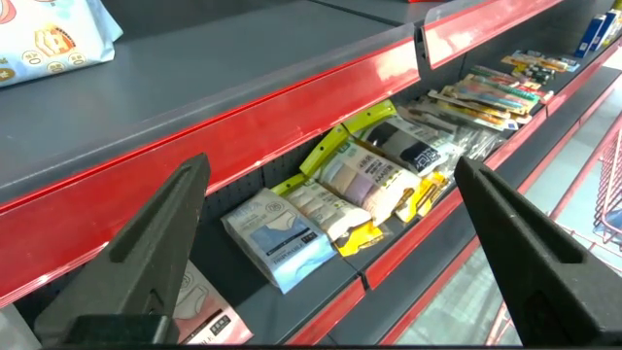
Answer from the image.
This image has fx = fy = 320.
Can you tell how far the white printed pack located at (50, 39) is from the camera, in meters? 0.211 m
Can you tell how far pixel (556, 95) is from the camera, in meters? 1.033 m
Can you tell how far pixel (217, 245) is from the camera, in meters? 0.611 m
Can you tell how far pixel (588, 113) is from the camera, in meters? 1.633 m
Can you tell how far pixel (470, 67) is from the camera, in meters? 1.143 m
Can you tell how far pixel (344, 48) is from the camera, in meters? 0.242 m
